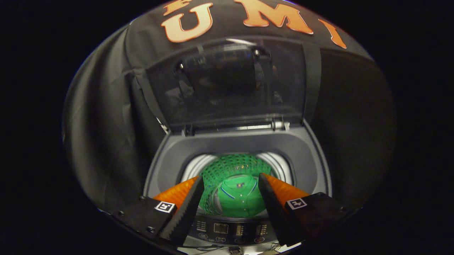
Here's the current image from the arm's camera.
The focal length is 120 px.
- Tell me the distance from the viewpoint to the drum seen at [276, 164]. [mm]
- About 281 millimeters.
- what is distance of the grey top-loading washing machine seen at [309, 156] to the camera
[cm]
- Estimated at 19.8 centimeters.
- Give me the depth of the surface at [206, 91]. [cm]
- The camera is 23.4 centimeters from the surface at [206, 91].
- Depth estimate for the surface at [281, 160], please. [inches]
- Its depth is about 10.9 inches.
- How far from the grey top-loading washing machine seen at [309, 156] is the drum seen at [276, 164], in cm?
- About 10.1 centimeters, straight-line.
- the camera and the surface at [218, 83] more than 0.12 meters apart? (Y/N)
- Y
